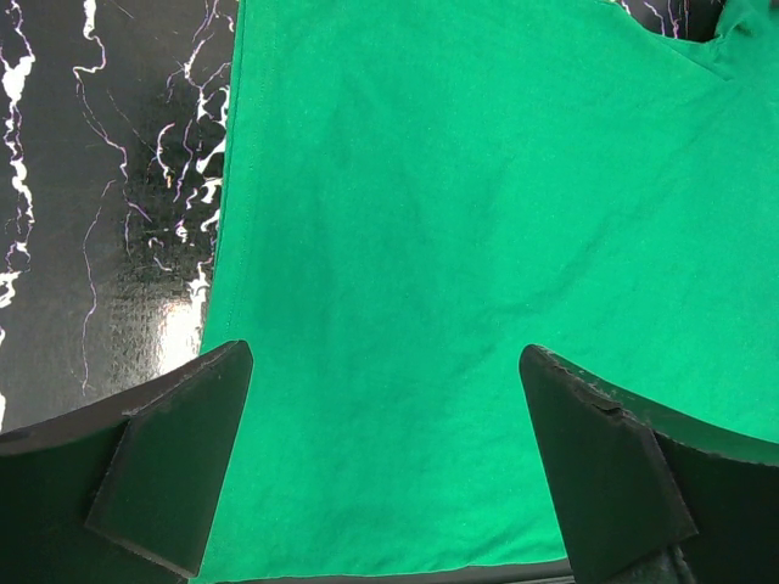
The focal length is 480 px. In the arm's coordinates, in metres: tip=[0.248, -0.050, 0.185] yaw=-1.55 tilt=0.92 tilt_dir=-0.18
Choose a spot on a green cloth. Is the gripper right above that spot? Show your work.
Green cloth: pixel (469, 181)
Spot straight below the gripper: (320, 333)
Error right in the image ≈ 0.104 m
Error up in the image ≈ 0.109 m
Image right, in the arm's axes = (cos(yaw), sin(yaw)) = (cos(-1.55), sin(-1.55)) = (0.021, -1.000)
Image up, in the arm's axes = (-sin(yaw), cos(yaw)) = (1.000, 0.021)
Move = error right × image right + error up × image up = 0.104 × (0.021, -1.000) + 0.109 × (1.000, 0.021) = (0.111, -0.102) m
New position = tip + move = (0.248, -0.050) + (0.111, -0.102) = (0.359, -0.152) m
Distance to move = √(0.111² + (-0.102)²) = 0.151 m
Lined up (within 0.02 m)? 0.151 ≥ 0.02, so no
